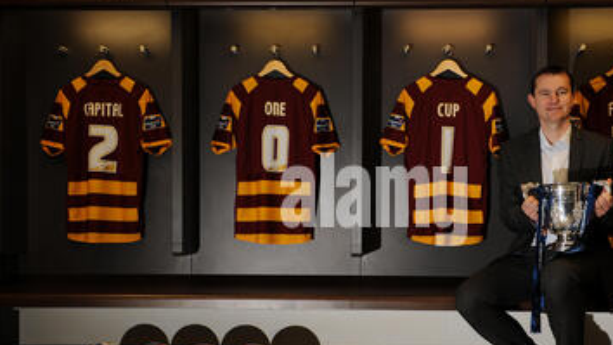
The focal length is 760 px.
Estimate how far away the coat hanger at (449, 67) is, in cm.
385.9
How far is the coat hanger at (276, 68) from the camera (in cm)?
388.3
